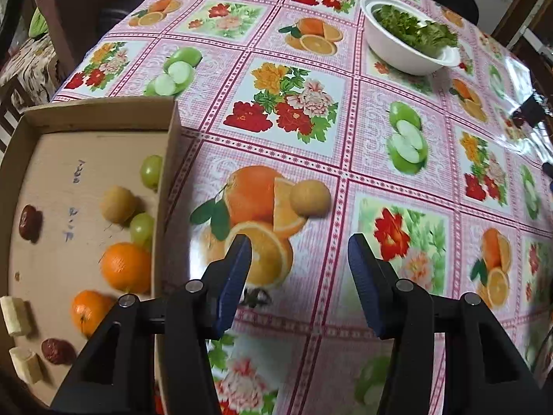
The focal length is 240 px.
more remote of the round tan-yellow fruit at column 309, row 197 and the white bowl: the white bowl
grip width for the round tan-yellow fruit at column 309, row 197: 1.1 inches
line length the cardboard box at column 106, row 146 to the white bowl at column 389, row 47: 11.9 inches
